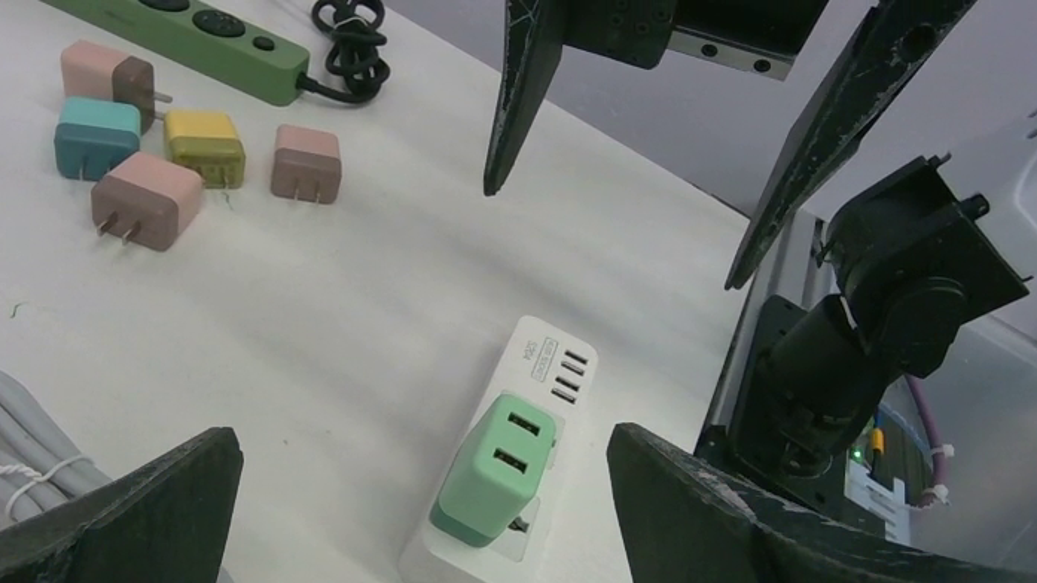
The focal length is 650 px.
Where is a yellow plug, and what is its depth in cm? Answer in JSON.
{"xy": [201, 137], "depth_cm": 37.2}
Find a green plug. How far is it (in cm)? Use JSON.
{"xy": [490, 487], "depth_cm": 21.9}
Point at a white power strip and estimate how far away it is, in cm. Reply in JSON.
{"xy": [546, 365], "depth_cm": 33.0}
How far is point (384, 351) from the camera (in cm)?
34.4
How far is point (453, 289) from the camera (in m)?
0.40
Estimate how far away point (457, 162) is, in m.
0.50
